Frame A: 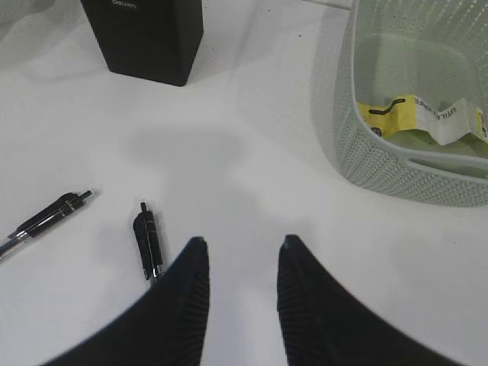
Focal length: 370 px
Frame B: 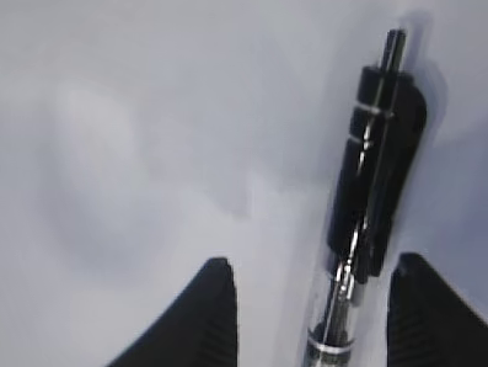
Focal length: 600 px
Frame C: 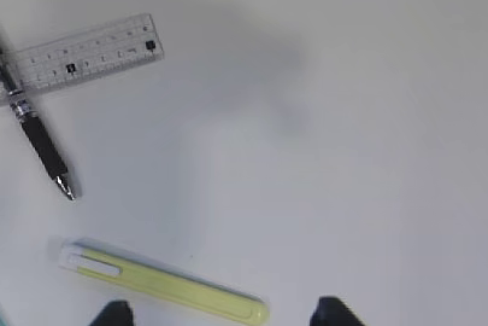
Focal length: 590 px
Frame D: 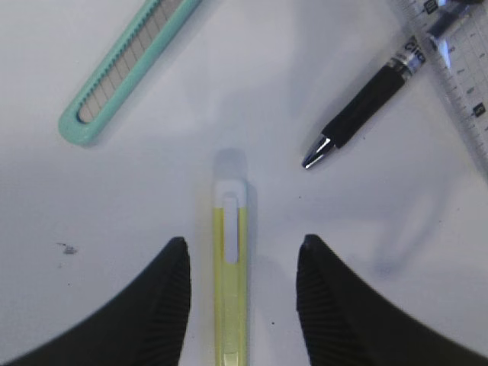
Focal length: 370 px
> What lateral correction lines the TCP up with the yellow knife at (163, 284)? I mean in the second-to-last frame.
3 centimeters left
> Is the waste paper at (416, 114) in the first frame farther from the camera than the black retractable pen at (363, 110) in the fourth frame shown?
Yes
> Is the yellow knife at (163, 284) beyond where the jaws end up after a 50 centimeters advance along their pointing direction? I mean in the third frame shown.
No
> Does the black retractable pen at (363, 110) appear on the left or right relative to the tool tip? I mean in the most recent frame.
Right
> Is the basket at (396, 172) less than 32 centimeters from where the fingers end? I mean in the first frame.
Yes
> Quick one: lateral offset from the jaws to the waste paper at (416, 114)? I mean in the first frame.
15 centimeters right
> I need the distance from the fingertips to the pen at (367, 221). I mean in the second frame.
2 centimeters
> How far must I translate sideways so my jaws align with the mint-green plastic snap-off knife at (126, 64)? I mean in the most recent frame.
5 centimeters left
